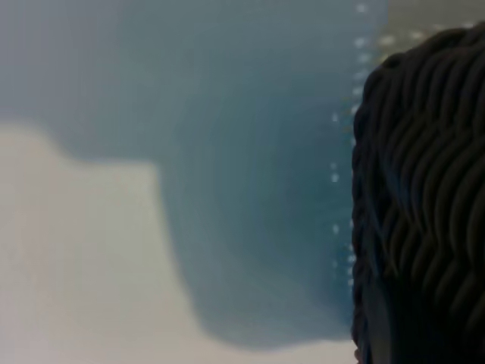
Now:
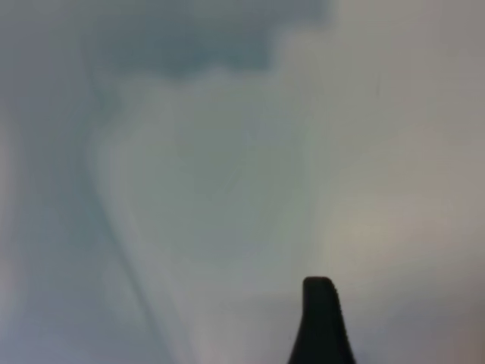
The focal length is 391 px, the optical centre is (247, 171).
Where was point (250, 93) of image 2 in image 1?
out of view
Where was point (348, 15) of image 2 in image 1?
out of view
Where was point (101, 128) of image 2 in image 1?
out of view
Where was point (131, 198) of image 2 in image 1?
out of view
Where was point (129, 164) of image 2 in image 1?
out of view
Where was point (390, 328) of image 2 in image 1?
out of view
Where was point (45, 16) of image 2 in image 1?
out of view
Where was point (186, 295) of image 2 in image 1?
out of view
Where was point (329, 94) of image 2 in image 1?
out of view
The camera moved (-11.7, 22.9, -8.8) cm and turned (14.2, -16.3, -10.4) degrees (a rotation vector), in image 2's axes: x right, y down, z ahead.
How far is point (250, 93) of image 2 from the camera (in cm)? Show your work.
Same point in image 1: out of view, so can't triangulate
Depth ≈ 20.6 cm
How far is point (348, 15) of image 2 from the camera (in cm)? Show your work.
Same point in image 1: out of view, so can't triangulate
Depth ≈ 19.7 cm
